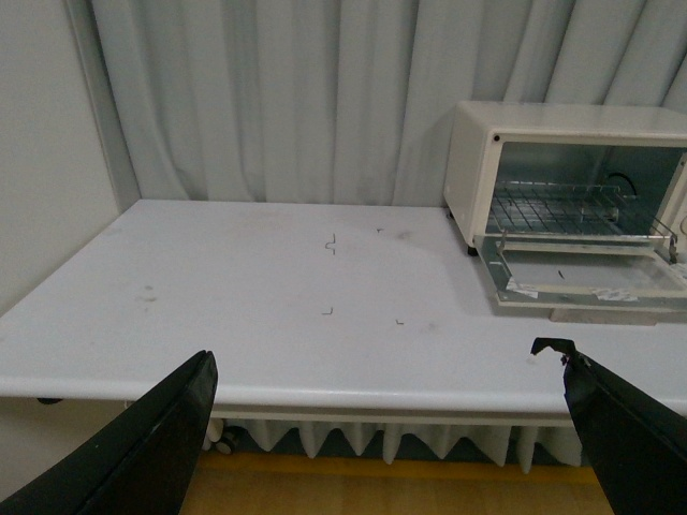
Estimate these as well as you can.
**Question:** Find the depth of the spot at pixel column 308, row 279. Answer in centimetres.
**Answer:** 60.9 centimetres.

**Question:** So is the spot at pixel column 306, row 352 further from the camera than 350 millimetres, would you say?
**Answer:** Yes.

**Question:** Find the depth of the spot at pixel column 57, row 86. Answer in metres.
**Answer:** 0.609 metres.

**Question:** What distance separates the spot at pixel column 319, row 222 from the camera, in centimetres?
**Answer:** 77.9 centimetres.

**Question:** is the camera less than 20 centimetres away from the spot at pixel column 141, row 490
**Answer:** Yes.

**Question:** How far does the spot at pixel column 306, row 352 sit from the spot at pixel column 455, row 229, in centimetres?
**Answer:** 40.4 centimetres.

